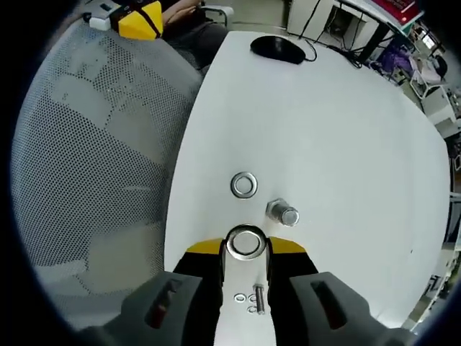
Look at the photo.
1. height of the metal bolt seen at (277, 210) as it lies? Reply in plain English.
Its top is 6.8 centimetres up.
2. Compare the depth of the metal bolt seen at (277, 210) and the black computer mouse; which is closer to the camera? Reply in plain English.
That would be the metal bolt.
